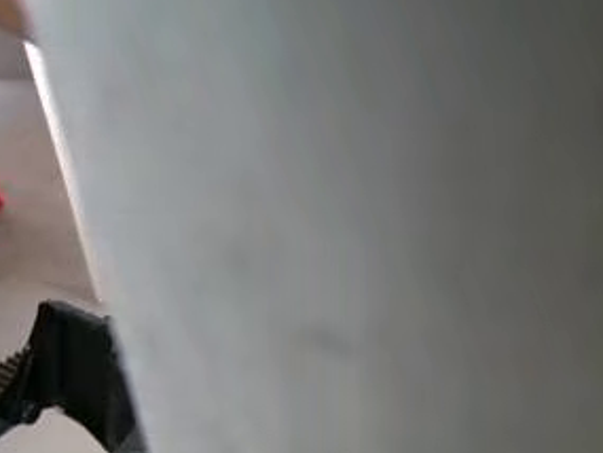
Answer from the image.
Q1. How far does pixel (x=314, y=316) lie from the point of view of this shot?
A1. That's 53mm.

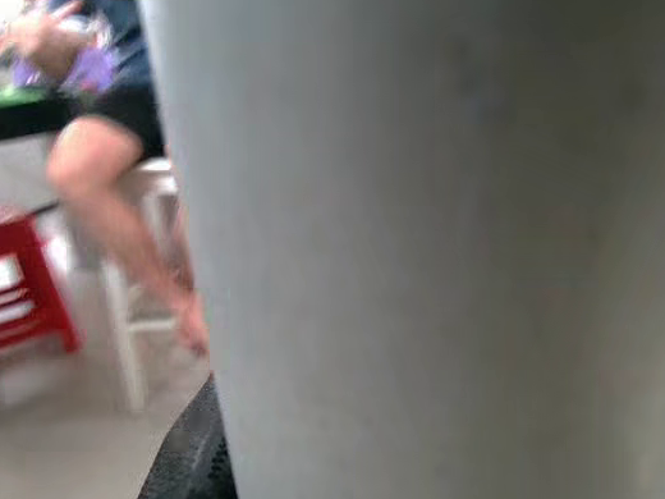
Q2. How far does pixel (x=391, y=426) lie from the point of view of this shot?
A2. That's 53mm.

